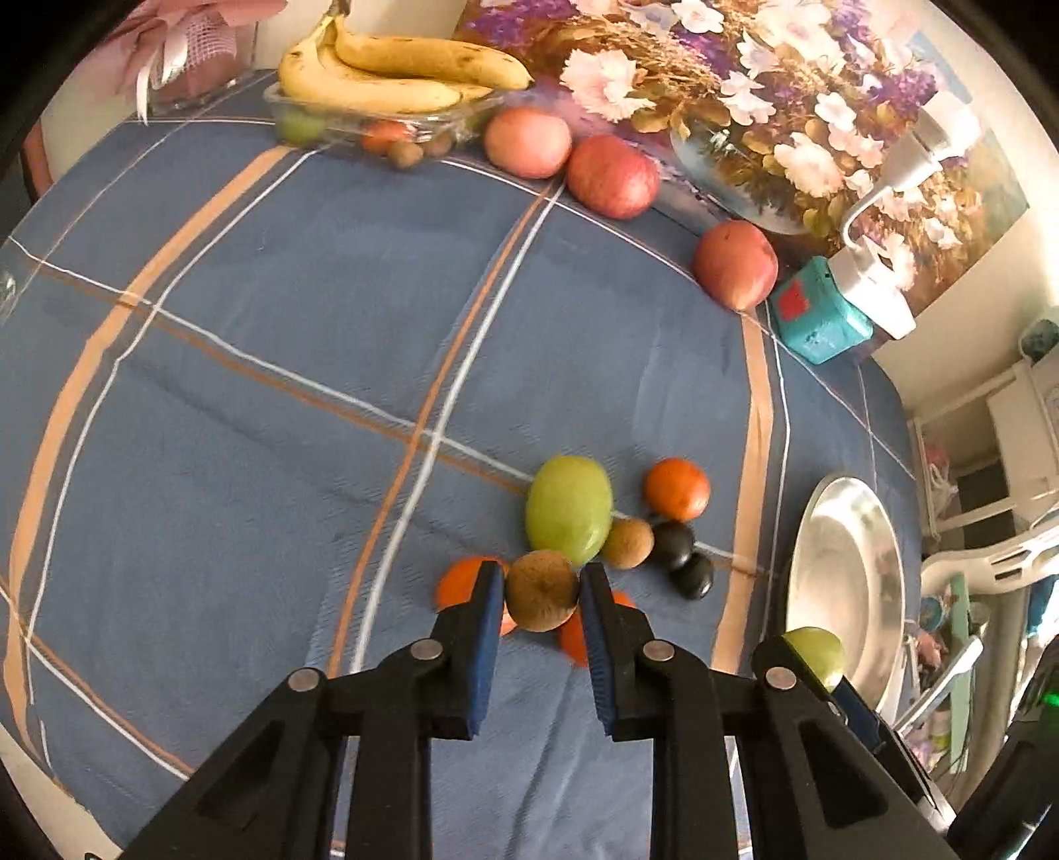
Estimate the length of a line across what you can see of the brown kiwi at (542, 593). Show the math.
True size: about 2.6 cm
Opposite edges: (542, 550), (542, 632)
Apparent size = 632 - 550 = 82 px
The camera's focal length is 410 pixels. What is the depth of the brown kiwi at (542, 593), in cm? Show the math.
Depth = focal length * true size / apparent size = 410 * 2.6 / 82 = 13.0 cm
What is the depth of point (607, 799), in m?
0.162
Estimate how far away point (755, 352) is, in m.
0.302
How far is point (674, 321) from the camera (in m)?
0.274
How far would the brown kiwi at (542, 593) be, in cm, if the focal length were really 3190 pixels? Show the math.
Depth = focal length * true size / apparent size = 3190 * 2.6 / 82 = 101.1 cm
